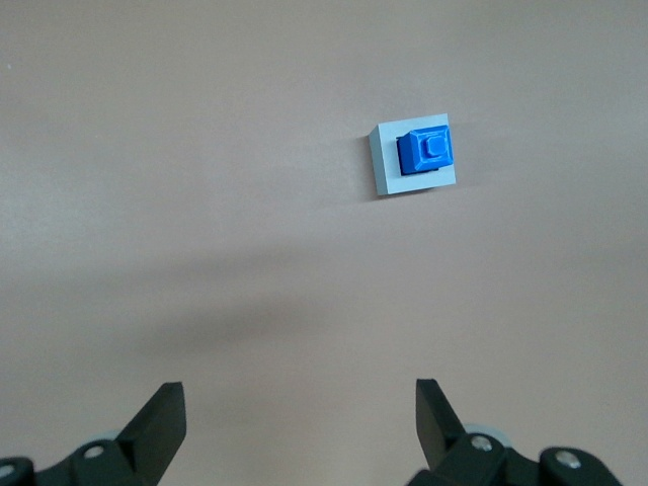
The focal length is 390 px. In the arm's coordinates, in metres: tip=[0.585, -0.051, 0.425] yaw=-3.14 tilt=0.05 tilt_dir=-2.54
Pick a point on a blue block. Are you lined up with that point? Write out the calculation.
Blue block: at (392, 181)
Where the gripper would land: (311, 250)
Error right in the image ≈ 0.106 m
Error up in the image ≈ 0.096 m
Image right, in the arm's axes = (cos(yaw), sin(yaw)) = (cos(-3.14), sin(-3.14)) = (-1.000, -0.002)
Image up, in the arm's axes = (-sin(yaw), cos(yaw)) = (0.002, -1.000)
Move = error right × image right + error up × image up = 0.106 × (-1.000, -0.002) + 0.096 × (0.002, -1.000) = (-0.106, -0.096) m
New position = tip + move = (0.585, -0.051) + (-0.106, -0.096) = (0.479, -0.147) m
Distance to move = √((-0.106)² + (-0.096)²) = 0.143 m
Lined up (within 0.02 m)? 0.143 ≥ 0.02, so no
